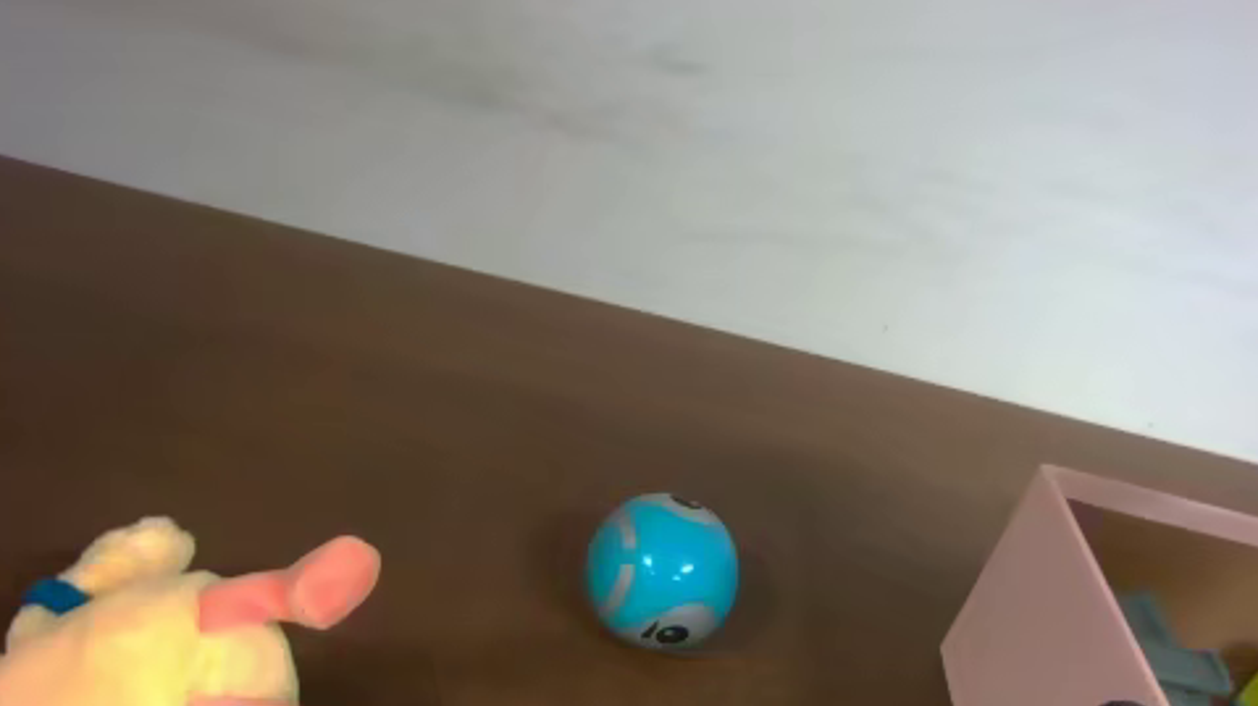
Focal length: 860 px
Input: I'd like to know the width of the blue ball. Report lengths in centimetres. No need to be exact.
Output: 6 cm
